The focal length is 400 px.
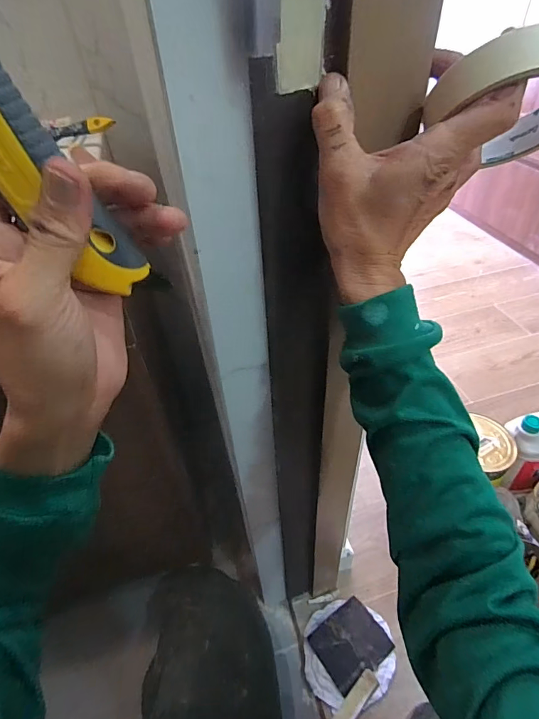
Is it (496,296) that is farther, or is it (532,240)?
(532,240)

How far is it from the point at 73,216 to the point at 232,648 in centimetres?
73.8

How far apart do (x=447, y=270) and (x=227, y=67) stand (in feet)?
5.944

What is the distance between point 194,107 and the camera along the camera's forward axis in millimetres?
247

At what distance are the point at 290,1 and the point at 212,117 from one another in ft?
0.237

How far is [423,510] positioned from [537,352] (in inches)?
55.25

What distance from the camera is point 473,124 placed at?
0.215 metres

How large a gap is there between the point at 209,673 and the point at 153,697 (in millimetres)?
88

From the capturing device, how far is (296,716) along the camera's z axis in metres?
0.760

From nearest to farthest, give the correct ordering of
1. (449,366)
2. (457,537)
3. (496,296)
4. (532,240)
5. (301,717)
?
(457,537), (301,717), (449,366), (496,296), (532,240)

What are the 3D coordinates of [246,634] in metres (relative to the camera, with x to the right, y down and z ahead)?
(-0.040, 0.470, 0.685)

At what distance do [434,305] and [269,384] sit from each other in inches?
55.11

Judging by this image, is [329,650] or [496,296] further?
[496,296]

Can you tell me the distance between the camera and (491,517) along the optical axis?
0.911 ft

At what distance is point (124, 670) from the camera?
0.855 metres

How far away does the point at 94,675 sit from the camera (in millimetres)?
827

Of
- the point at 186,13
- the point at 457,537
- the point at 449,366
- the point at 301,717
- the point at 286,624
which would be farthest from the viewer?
the point at 449,366

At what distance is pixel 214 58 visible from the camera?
0.235 m

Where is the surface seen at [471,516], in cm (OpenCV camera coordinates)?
(13.8, 10.7, 27.3)

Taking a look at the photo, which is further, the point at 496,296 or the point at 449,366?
the point at 496,296

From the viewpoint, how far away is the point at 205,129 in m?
0.257

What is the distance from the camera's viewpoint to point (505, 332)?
1.489m

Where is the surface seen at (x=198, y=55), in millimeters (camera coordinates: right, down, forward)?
(-41, -176, 232)
